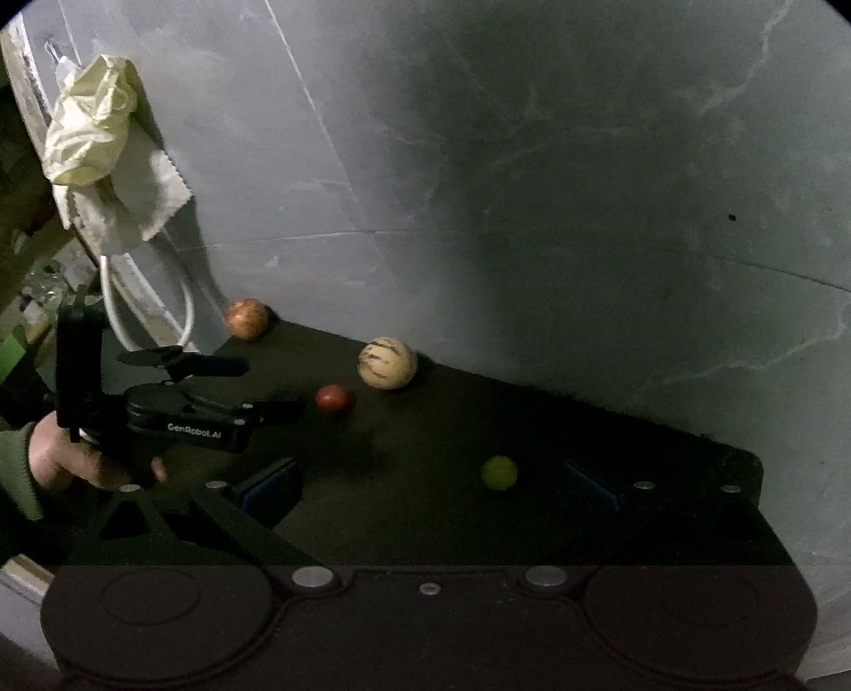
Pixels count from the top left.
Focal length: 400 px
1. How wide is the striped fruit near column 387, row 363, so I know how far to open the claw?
About 2.2 inches
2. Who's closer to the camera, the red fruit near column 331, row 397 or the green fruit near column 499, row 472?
The green fruit
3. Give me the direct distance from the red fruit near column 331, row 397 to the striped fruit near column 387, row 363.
About 2.7 inches
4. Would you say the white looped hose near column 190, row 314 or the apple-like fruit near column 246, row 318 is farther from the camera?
The white looped hose
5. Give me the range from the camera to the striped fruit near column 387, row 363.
About 14.0 inches
